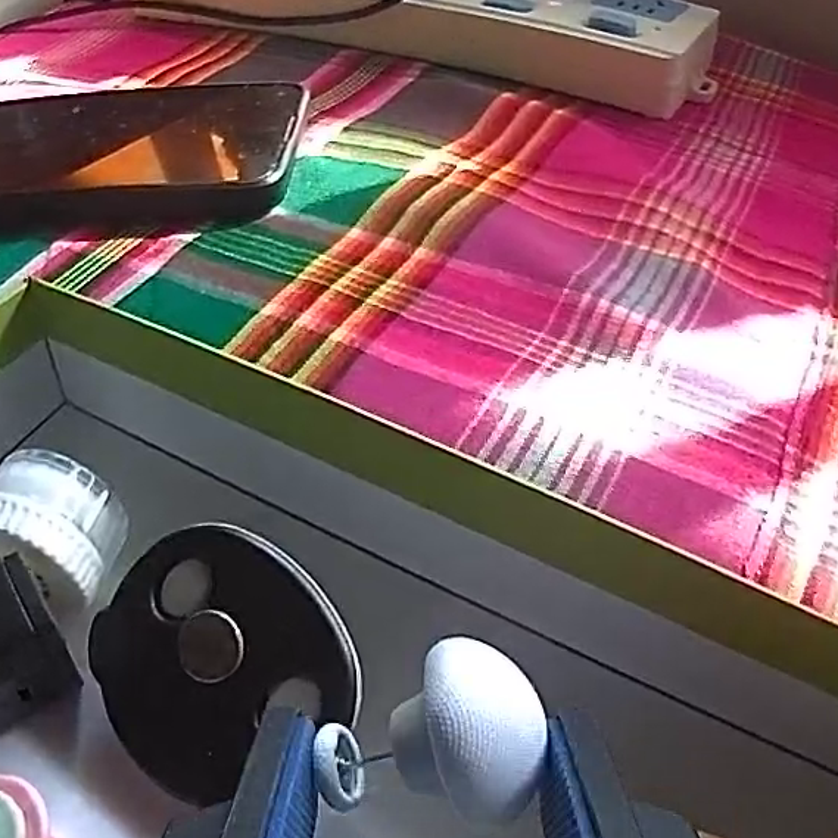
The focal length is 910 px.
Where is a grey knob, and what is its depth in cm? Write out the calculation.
Location: (479, 729)
Opposite edges: (442, 798), (514, 661)
Apparent span = √((514 − 442)² + (798 − 661)²) = 155 px
Physical span ≈ 2.0 cm
Distance from the camera = focal length × physical span ÷ apparent span = 910 × 2.0 ÷ 155 = 11.7 cm
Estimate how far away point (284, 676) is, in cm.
13.0
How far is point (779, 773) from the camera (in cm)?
14.0
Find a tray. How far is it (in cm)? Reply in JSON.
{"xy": [717, 589], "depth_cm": 12.7}
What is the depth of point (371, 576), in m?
0.165
